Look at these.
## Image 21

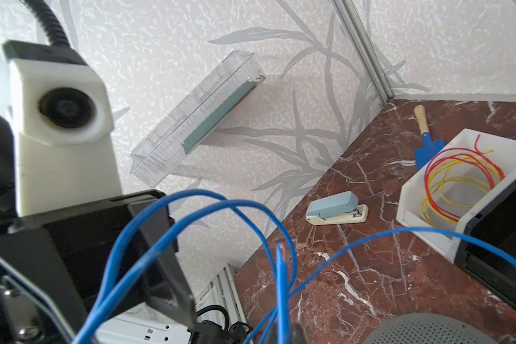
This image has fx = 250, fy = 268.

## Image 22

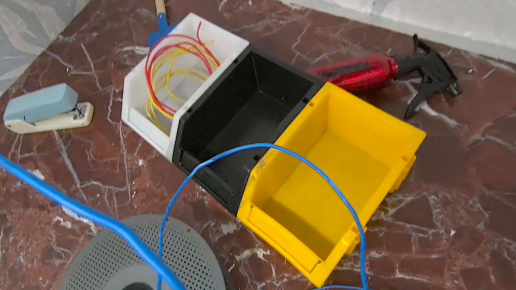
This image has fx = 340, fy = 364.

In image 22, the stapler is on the left.
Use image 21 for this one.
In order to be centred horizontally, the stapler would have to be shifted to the left.
